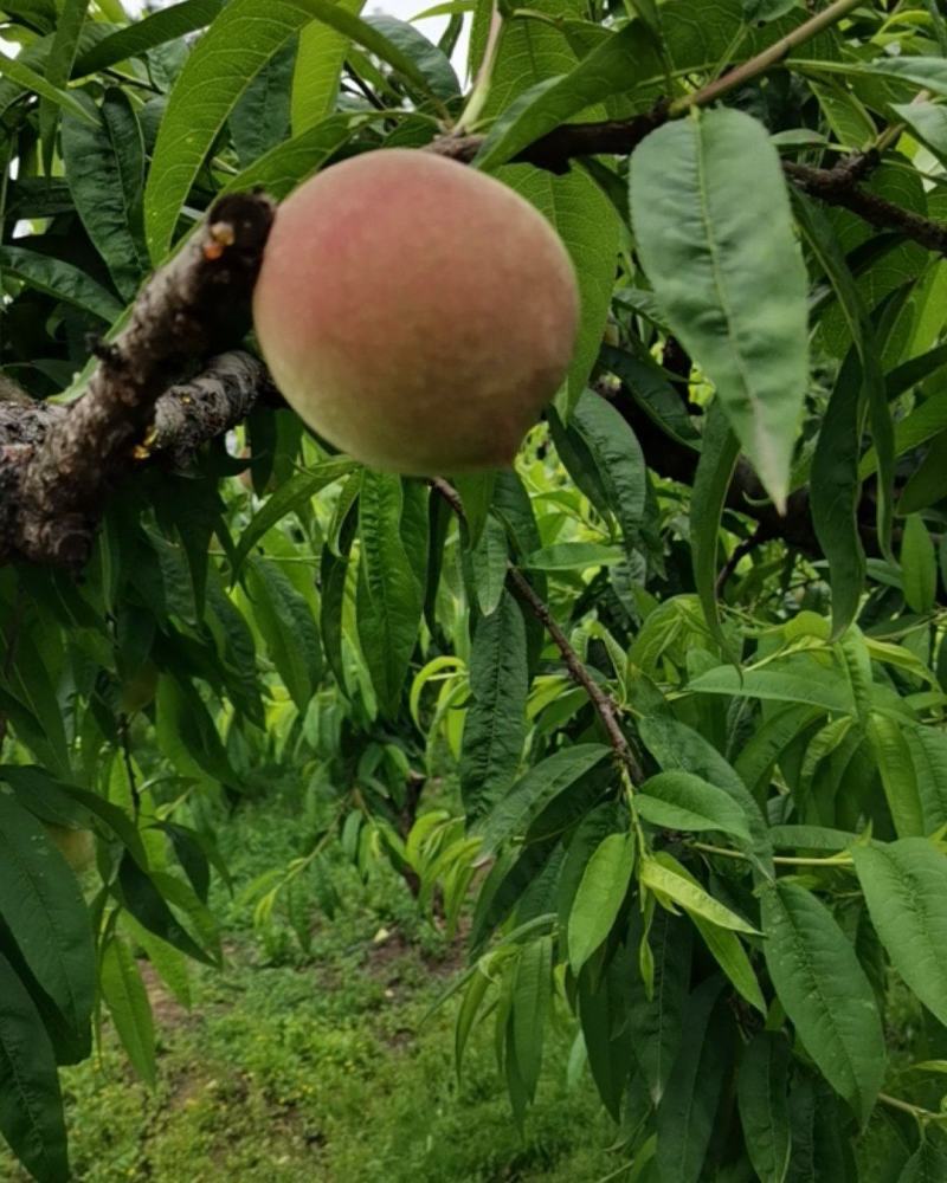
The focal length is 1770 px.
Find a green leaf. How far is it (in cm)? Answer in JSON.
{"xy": [730, 272], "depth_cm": 37.3}
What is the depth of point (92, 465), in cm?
49.7
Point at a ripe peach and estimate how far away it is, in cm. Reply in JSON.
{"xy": [414, 311], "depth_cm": 37.2}
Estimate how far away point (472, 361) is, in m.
0.376
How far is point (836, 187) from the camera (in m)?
0.483
